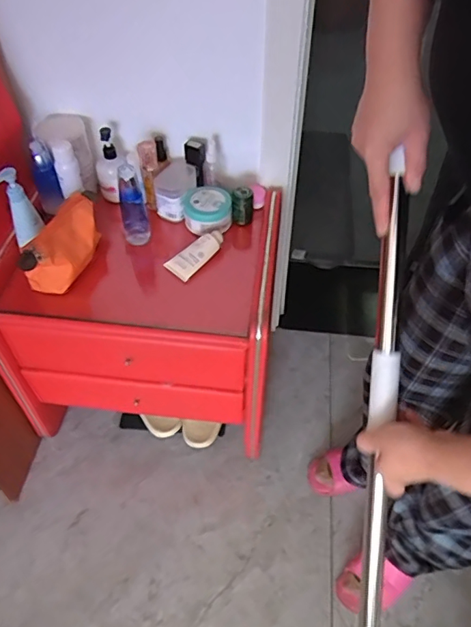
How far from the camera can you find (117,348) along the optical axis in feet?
2.940

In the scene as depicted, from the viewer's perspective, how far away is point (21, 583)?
1.017m

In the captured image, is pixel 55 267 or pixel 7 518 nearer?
pixel 55 267

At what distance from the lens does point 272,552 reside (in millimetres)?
1051

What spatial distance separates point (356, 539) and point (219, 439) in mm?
366

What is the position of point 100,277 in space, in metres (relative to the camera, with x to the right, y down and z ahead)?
(-0.263, -0.071, 0.977)

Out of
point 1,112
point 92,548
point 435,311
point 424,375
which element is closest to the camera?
point 435,311

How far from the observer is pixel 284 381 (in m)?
1.302

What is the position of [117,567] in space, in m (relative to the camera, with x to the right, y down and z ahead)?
(-0.245, 0.527, 1.039)

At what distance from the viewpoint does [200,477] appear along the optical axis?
1.141 metres

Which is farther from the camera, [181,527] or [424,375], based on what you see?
[181,527]

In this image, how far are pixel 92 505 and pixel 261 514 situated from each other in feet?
1.242

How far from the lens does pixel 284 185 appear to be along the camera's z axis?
104.7 centimetres

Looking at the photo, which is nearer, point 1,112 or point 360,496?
point 1,112

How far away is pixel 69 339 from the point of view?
889 mm

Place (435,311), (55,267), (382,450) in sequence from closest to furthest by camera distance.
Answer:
1. (382,450)
2. (435,311)
3. (55,267)

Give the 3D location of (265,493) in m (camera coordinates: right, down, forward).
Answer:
(0.068, 0.407, 1.130)

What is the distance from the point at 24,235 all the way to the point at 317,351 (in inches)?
31.27

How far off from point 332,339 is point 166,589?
73.5 cm

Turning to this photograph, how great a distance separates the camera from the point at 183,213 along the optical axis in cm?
100.8

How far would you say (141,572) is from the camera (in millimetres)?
1027

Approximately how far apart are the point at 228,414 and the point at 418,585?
526 mm

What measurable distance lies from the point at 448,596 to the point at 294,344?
661mm
